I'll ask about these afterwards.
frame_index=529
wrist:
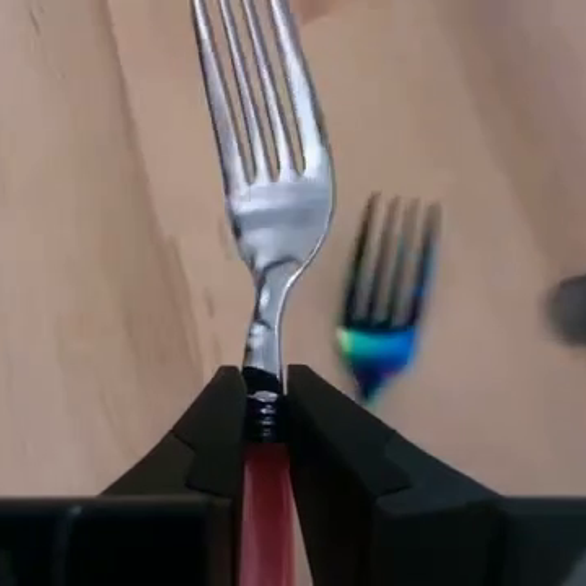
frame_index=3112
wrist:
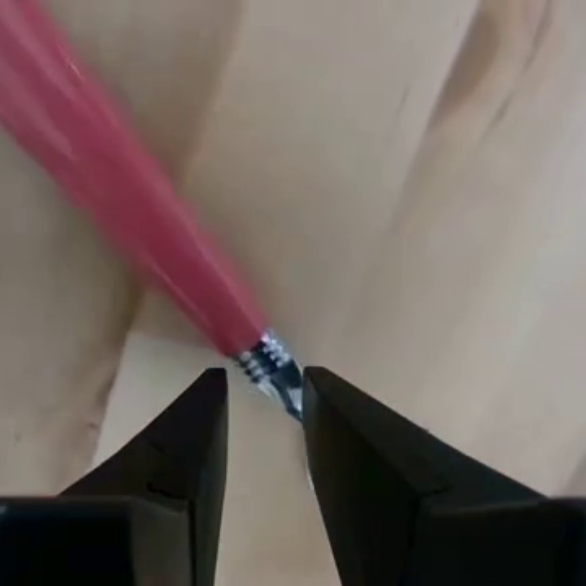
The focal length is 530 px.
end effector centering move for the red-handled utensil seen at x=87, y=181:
3.4 cm left, 4.2 cm up
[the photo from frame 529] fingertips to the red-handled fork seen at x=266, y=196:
4.1 cm
